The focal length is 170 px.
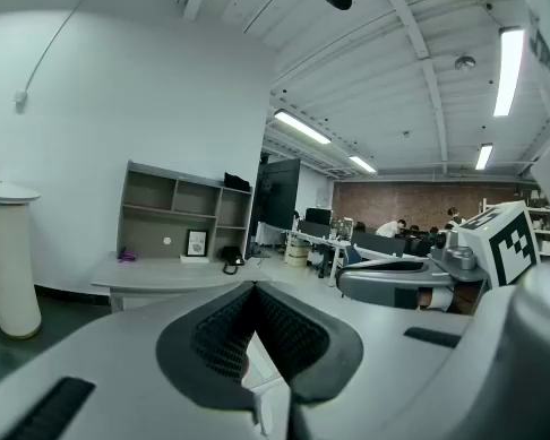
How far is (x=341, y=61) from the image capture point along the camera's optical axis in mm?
1490

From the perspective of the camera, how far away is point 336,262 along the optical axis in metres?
3.038

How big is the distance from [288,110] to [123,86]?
2.649 metres

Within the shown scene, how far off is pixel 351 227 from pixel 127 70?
3710mm

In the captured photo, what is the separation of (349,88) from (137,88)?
2.584 meters

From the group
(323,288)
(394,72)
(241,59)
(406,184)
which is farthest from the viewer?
(406,184)

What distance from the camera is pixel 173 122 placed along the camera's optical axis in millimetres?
952

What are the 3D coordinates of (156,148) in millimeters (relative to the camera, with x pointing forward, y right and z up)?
(923, -792, 465)

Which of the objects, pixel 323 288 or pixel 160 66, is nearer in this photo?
pixel 160 66

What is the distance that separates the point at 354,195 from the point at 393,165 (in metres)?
1.656

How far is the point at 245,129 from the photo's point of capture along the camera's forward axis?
1314mm

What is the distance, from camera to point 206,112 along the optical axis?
1081mm

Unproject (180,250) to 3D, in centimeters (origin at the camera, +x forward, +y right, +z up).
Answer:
(115.2, -68.9, -24.1)

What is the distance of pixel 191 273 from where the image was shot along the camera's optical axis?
96.0 cm

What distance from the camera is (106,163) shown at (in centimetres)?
74.0

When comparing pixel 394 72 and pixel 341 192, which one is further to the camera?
pixel 341 192

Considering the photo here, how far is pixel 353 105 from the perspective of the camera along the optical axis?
234.6 centimetres

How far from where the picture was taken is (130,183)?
0.855 meters

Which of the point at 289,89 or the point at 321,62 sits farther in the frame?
the point at 289,89

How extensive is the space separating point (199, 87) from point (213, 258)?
1365mm

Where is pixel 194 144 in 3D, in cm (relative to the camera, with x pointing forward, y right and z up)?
(107.7, -58.6, 54.5)

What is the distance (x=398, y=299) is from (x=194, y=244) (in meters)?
1.287

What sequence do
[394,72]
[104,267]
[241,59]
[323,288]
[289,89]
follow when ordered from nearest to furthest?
[104,267] → [241,59] → [394,72] → [289,89] → [323,288]
